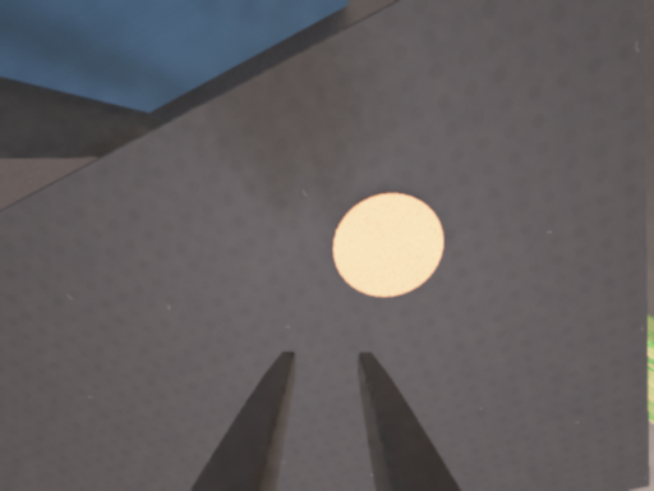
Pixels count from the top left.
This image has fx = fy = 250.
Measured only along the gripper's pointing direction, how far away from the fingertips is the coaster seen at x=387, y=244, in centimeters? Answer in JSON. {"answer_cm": 12.1}
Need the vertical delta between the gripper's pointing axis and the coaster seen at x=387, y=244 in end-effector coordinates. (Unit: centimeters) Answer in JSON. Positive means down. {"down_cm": -3.3}
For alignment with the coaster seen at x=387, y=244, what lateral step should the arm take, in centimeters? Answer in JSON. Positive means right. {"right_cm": 5.4}
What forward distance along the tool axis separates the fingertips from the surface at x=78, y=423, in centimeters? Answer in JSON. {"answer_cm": 16.8}
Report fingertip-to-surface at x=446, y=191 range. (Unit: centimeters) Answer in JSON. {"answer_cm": 17.3}
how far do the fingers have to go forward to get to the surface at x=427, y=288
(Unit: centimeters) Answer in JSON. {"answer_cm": 13.2}
